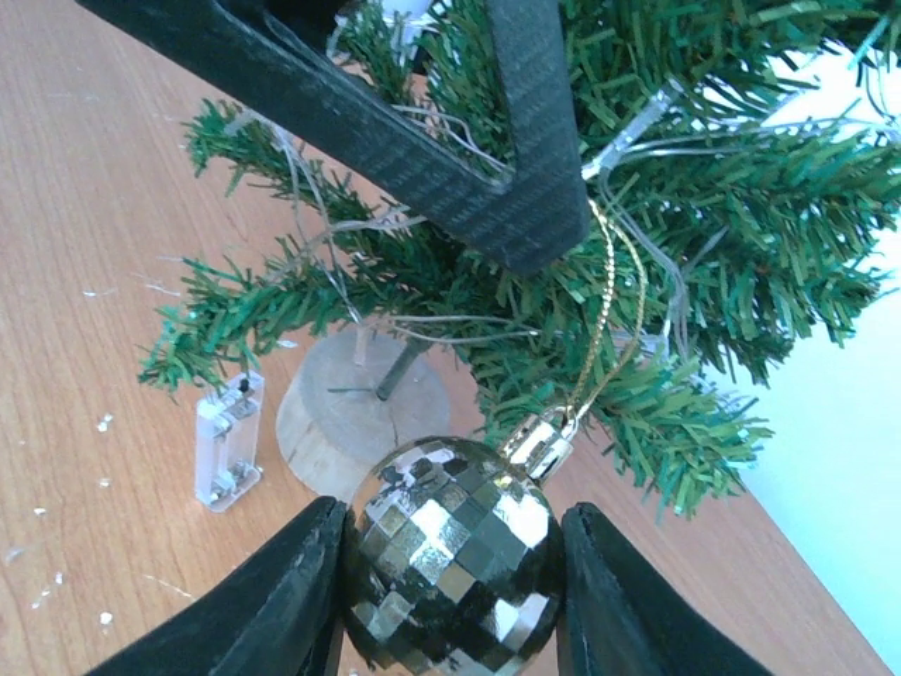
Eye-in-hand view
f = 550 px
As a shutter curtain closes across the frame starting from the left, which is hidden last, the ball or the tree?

the tree

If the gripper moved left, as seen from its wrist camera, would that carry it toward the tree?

no

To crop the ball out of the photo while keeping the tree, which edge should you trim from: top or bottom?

bottom

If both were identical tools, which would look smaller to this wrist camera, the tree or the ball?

the tree

